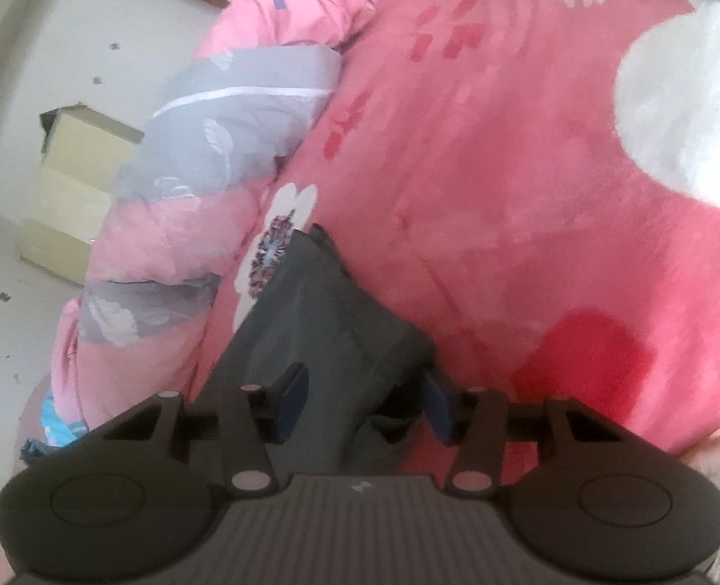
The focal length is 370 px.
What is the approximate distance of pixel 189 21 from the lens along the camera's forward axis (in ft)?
6.169

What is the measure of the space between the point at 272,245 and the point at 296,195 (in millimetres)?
80

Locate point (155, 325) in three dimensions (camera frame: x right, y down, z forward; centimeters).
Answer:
(-38.1, 6.3, 62.2)

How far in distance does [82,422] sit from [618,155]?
92.1 cm

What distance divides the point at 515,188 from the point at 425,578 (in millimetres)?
170

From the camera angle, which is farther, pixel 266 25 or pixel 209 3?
pixel 209 3

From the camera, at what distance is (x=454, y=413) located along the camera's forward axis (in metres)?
0.092

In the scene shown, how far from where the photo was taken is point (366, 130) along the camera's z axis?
38.8 cm

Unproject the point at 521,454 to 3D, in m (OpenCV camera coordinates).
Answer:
(0.052, 0.053, 0.105)

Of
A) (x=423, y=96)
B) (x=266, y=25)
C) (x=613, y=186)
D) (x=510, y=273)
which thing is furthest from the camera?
(x=266, y=25)

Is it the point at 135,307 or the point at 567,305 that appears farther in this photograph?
the point at 135,307

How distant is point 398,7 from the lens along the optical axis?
48.7 centimetres

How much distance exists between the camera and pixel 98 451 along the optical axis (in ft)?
0.183

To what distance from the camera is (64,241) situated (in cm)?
204.3

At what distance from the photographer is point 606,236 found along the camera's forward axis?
11.7cm

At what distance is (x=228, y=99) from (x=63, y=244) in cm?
246.9

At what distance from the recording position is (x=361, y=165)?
1.178 feet
